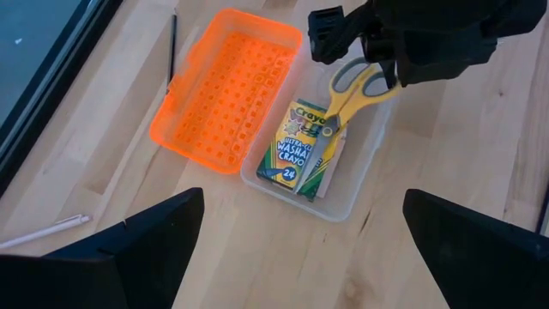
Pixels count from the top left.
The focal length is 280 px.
Question: To make the centring error on the yellow-handled scissors located at (360, 87) worse, should the camera be rotated right or left? Answer in JSON.
Answer: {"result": "left"}

Question: If a person has spotted the yellow-handled scissors located at (360, 87), is looking rightward in the picture the right advice for finding the dark pencil located at (172, 47)? Answer in JSON.
Answer: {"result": "no"}

Question: From the camera's view, which side of the gripper is the pale stick located at (43, 232) not on, right or left? Answer in JSON.
Answer: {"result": "right"}

Question: If the pale stick located at (43, 232) were pushed sideways toward the image's nearest edge, would it go left or right? Answer in JSON.
Answer: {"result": "left"}

